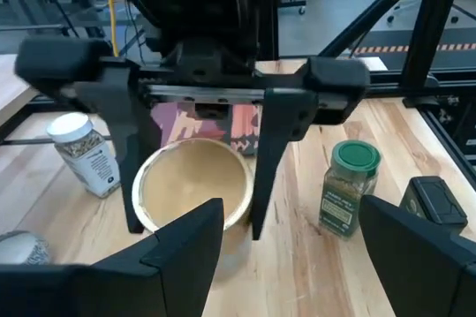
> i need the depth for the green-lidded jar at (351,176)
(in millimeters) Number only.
260
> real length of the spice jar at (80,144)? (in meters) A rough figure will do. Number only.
0.11
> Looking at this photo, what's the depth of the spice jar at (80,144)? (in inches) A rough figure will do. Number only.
13
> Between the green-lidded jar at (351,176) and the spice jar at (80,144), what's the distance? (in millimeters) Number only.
301
